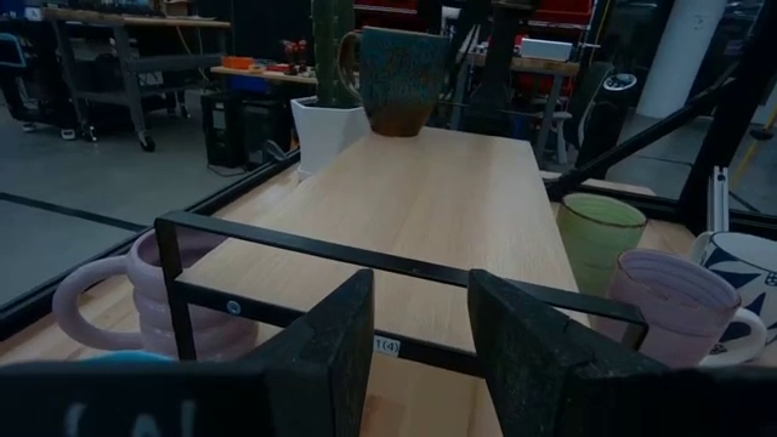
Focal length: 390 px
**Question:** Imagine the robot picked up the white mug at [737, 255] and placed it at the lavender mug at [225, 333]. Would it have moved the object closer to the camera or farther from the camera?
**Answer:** closer

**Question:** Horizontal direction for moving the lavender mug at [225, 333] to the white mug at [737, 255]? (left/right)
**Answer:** right

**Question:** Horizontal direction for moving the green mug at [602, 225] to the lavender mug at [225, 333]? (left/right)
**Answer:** left

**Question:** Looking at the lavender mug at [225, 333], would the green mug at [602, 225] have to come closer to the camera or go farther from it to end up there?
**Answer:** closer

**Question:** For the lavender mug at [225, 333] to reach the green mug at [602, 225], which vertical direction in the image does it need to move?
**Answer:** up

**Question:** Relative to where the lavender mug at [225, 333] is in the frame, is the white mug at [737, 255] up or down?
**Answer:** up

